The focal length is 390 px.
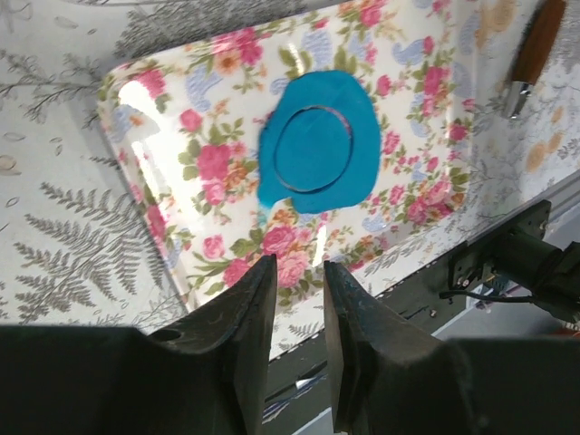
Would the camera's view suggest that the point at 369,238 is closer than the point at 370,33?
No

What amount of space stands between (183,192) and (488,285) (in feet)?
1.491

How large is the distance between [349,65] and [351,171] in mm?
81

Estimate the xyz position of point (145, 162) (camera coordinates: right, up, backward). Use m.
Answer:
(-0.086, 0.033, -0.236)

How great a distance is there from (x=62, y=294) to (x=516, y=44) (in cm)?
44.2

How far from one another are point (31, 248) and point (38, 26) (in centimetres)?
11.7

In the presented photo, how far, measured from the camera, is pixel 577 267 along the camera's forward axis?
40.6 centimetres

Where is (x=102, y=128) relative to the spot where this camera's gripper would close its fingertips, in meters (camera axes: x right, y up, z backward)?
(-0.108, 0.070, -0.071)

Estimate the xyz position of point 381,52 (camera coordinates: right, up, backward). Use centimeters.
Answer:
(6.9, 12.4, -29.1)

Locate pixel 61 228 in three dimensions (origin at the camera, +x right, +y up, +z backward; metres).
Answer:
(-0.132, -0.007, -0.229)

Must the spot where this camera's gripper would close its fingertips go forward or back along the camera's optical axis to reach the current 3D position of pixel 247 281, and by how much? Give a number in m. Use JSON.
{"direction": "back", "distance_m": 0.034}

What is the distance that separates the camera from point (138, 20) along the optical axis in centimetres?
20.9

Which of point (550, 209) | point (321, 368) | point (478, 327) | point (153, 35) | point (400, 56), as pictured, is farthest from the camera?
point (478, 327)

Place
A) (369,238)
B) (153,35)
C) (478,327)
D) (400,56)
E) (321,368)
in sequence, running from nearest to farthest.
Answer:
1. (153,35)
2. (400,56)
3. (369,238)
4. (321,368)
5. (478,327)

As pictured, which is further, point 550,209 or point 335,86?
point 550,209

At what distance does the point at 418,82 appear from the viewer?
321 millimetres

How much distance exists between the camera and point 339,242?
0.348m

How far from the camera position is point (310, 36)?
0.846 ft

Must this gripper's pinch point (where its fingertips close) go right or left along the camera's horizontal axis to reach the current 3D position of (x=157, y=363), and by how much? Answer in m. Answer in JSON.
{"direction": "left", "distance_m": 0.018}

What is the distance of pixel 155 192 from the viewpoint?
24.7cm

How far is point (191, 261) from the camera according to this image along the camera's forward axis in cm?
28.0

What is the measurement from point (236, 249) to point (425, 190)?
0.660 feet

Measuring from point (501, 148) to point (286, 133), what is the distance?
0.287 meters

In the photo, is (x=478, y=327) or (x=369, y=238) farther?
(x=478, y=327)

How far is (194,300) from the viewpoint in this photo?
0.963 feet

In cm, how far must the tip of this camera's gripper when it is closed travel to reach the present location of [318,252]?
19.2

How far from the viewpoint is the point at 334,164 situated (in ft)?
0.998
